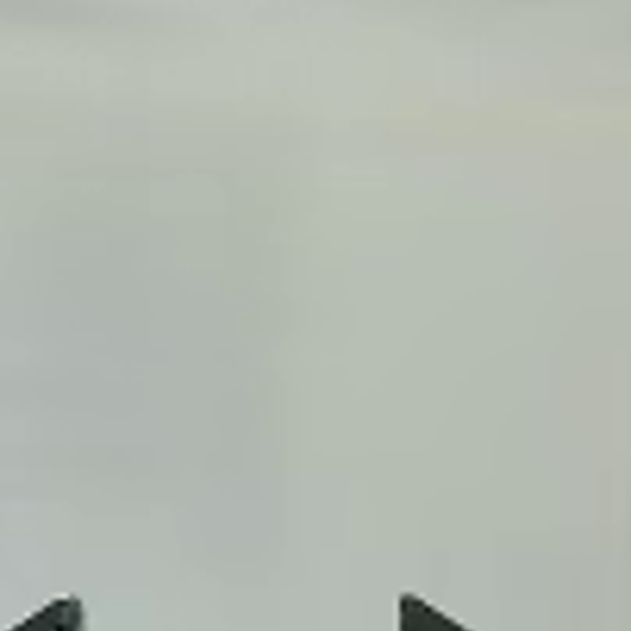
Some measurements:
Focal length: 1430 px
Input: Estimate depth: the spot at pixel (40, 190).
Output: It's 34.2 centimetres away.
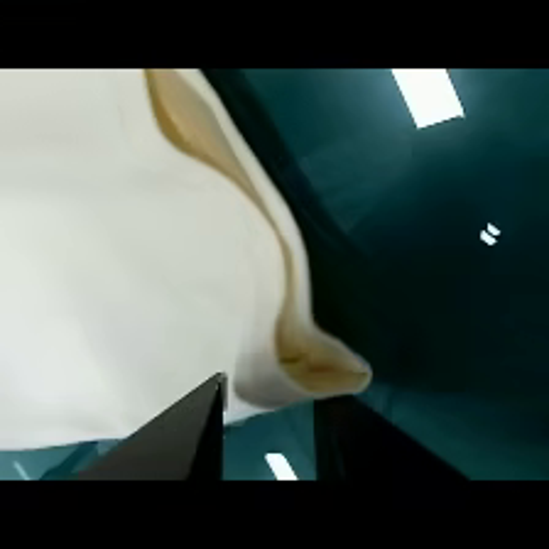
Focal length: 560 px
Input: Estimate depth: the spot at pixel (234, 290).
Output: It's 17.6 centimetres away.
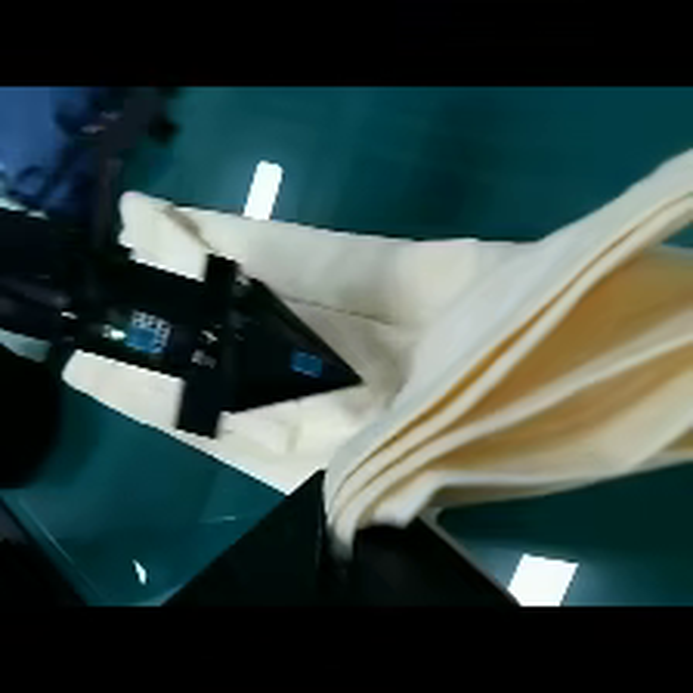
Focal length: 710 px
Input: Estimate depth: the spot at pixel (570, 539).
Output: It's 37.7 centimetres away.
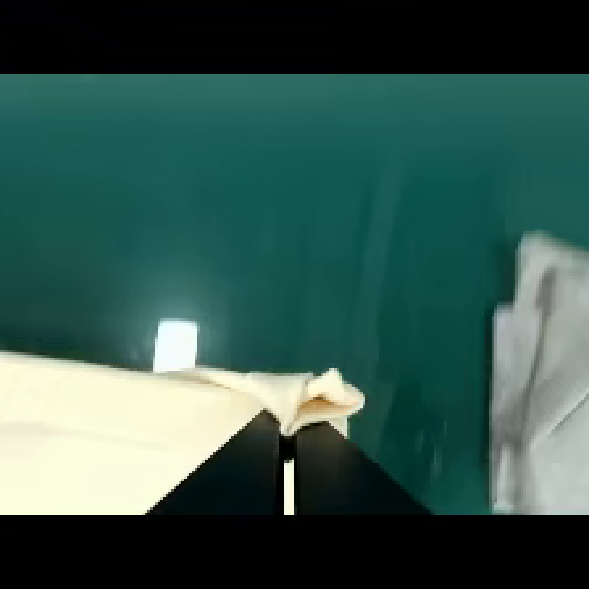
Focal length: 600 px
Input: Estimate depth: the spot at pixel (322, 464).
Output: It's 12.3 centimetres away.
